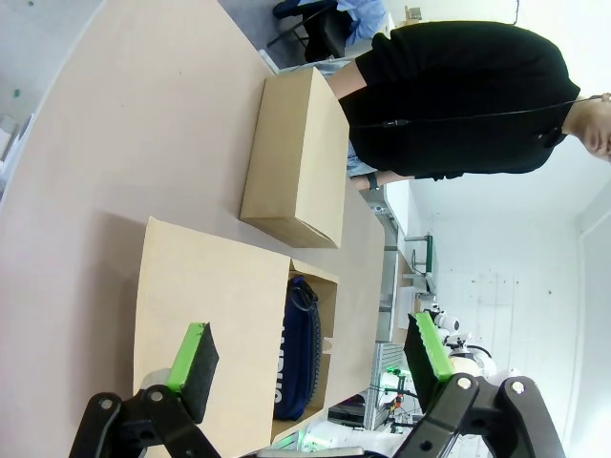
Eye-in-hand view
Distance of pixel (358, 379) from the lens in cm? Just the number. Answer: 99.2
I want to know how far pixel (136, 218) is from the camera. (Unit: cm) Just the number. Answer: 31.1
Is pixel (529, 21) nearer the camera than pixel (120, 269), or is it the reverse? Answer: pixel (120, 269)
Judging from the image, how far is pixel (592, 287) from pixel (358, 379) in cm? Just the number. Answer: 352.9
which one closer to camera, pixel (592, 287) or pixel (154, 147)? Answer: pixel (154, 147)
How much distance separates the camera from pixel (120, 208) in cm? Just the number. Answer: 29.4
Could you work out the distance between pixel (154, 147) and pixel (136, 218) in cm? Just the number. Answer: 7.7
